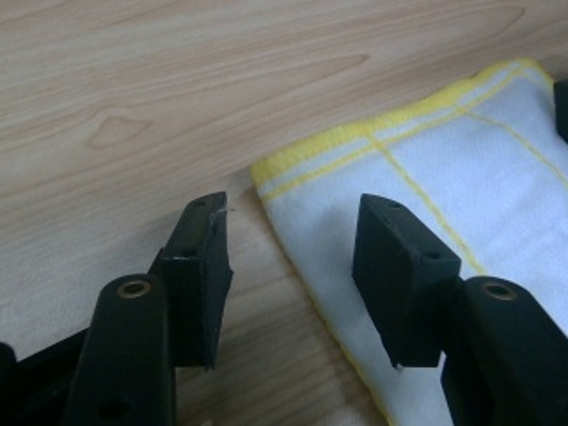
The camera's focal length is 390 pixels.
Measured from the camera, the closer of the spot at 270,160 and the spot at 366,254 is the spot at 366,254.
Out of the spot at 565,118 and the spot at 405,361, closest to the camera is the spot at 405,361.
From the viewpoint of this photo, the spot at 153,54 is 13.9 cm away.
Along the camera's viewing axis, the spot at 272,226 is 11.7 cm out.
